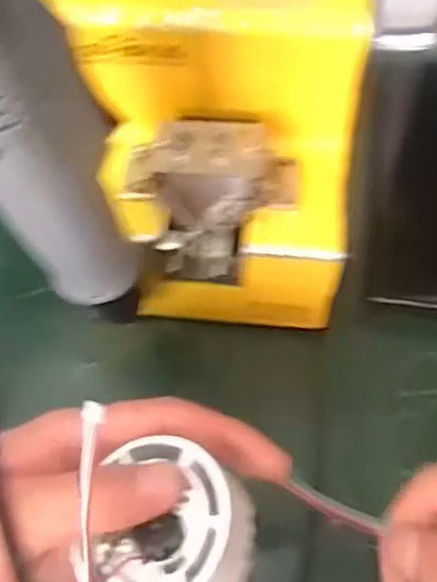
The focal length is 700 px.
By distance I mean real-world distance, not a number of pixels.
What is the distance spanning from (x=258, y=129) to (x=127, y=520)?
155 mm

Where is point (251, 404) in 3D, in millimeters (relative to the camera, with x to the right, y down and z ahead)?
(16, 57, 360)

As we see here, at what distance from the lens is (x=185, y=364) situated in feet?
1.20

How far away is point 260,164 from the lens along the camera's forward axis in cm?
27.7

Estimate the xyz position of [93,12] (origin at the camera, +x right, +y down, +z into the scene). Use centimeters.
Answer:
(-4.6, -10.3, 25.2)

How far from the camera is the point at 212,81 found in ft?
0.91

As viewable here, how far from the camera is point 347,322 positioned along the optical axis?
1.151 ft

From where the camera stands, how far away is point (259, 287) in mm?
320

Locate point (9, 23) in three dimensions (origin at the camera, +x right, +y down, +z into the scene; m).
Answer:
(-0.043, -0.055, 0.139)

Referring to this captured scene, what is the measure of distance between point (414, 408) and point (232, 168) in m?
0.15

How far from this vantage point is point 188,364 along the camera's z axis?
1.201ft

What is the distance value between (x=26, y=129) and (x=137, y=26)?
109 mm

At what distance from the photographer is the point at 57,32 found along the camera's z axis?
0.538 feet

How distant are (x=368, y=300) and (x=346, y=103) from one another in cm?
11.2

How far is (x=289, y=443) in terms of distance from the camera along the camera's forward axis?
0.35 m

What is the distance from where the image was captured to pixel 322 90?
0.28 meters

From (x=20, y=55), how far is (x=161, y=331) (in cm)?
22.9
